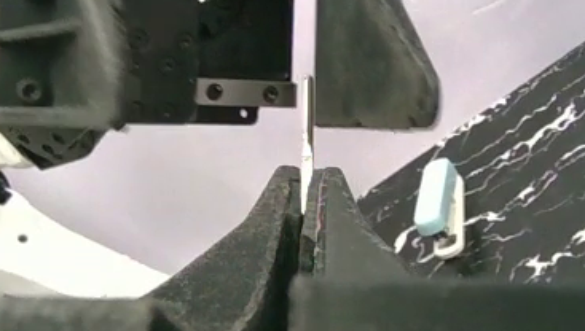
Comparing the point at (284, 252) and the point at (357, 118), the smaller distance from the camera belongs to the point at (284, 252).
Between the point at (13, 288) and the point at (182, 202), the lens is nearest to the point at (13, 288).
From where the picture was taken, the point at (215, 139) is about 81.0 cm away.
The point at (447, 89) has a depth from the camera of 80.7 cm.
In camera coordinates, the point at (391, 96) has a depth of 18.0 cm.
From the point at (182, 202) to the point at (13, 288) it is 34.9 cm.
